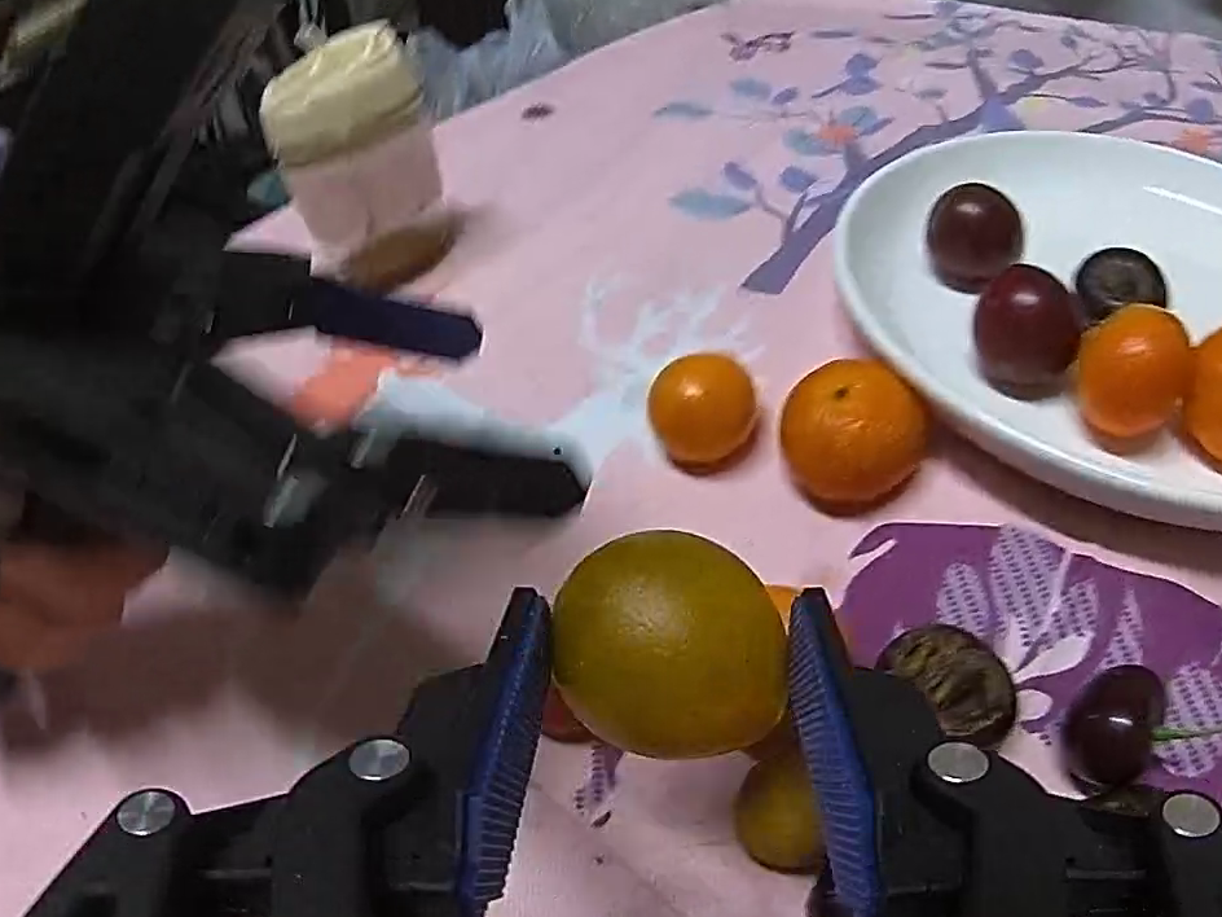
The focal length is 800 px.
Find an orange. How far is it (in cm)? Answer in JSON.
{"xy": [849, 418], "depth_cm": 22.3}
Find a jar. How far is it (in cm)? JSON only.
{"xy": [346, 126], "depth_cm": 33.3}
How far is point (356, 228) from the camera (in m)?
0.364
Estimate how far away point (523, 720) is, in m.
0.099
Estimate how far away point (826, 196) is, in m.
0.390
